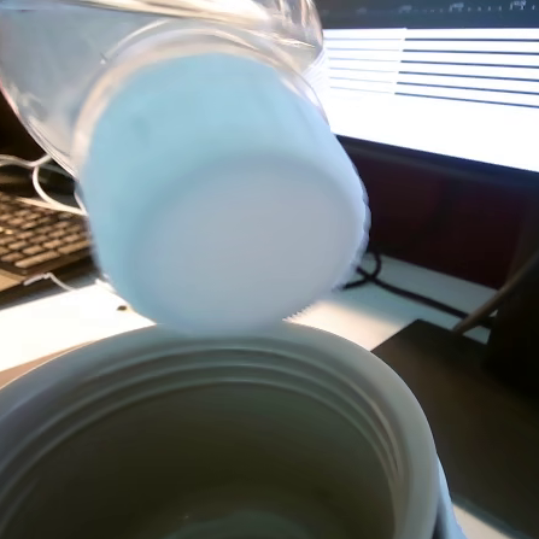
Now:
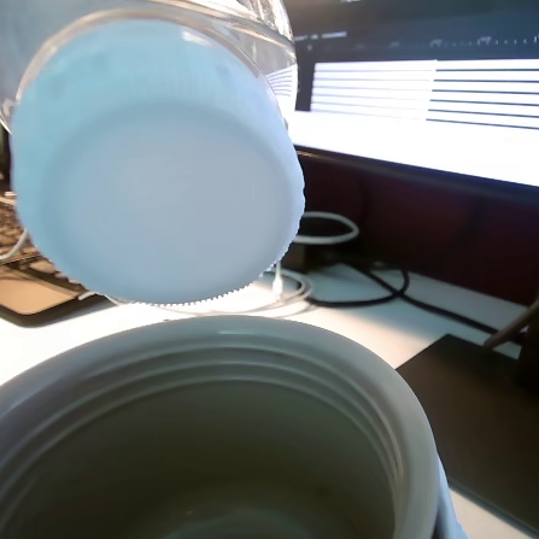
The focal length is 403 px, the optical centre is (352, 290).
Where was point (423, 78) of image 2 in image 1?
[392, 48]
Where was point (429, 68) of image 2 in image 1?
[398, 36]
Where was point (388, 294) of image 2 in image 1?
[360, 278]
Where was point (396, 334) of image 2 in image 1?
[366, 319]
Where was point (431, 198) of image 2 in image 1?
[403, 178]
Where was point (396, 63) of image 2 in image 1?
[363, 30]
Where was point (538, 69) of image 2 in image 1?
[515, 39]
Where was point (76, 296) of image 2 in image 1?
[22, 280]
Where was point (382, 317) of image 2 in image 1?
[354, 302]
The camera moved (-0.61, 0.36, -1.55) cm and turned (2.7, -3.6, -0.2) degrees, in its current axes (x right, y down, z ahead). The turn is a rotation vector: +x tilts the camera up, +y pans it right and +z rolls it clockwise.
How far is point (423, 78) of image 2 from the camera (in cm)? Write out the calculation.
Same point in image 1: (392, 48)
Lens distortion: small
With the camera's turn undone = (392, 48) rotated by (-2.7, 3.6, 0.2) degrees = (417, 71)
Disparity in y = 71 - 78 = -7 px, too small to triangulate
Estimated depth: about 25.5 cm
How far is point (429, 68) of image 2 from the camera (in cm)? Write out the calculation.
Same point in image 1: (398, 36)
Lens distortion: small
With the camera's turn undone = (398, 36) rotated by (-2.7, 3.6, 0.2) degrees = (423, 60)
Disparity in y = 60 - 68 = -8 px, too small to triangulate
Estimated depth: about 25.1 cm
